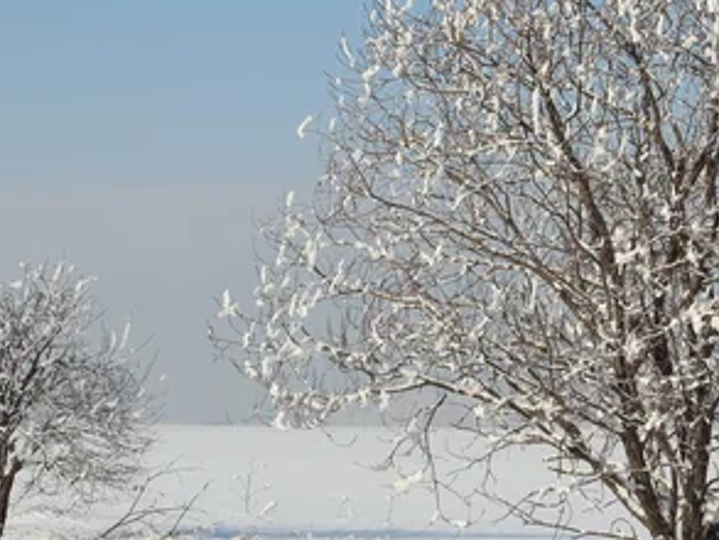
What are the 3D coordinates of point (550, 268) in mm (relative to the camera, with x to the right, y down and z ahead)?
(1599, -10, 12125)

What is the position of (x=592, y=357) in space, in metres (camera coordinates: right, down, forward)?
(1.85, 0.69, 11.52)

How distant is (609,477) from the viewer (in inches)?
484

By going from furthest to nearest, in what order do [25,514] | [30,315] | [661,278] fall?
[25,514]
[30,315]
[661,278]

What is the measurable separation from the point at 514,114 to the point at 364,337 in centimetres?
244

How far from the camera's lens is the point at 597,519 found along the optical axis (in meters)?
36.2

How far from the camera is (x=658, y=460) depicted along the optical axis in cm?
1232

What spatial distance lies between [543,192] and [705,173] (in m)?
1.37

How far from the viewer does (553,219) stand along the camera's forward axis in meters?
12.8

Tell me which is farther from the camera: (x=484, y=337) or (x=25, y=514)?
(x=25, y=514)

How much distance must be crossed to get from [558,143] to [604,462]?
8.91ft

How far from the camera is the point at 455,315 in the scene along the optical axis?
1233 cm

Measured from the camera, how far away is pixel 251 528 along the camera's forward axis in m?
28.0

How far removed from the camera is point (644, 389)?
1152 cm

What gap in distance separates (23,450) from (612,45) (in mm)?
14300

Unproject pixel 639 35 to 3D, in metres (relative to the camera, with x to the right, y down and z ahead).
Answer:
(2.22, -1.86, 11.45)

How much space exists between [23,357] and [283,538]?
5.23m

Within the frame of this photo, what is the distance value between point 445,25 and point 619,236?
2.33 m

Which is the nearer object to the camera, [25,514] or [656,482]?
[656,482]

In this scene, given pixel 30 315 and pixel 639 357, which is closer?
pixel 639 357

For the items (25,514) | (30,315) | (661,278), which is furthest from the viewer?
(25,514)

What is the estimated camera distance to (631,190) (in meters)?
11.6

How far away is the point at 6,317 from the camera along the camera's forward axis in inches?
943
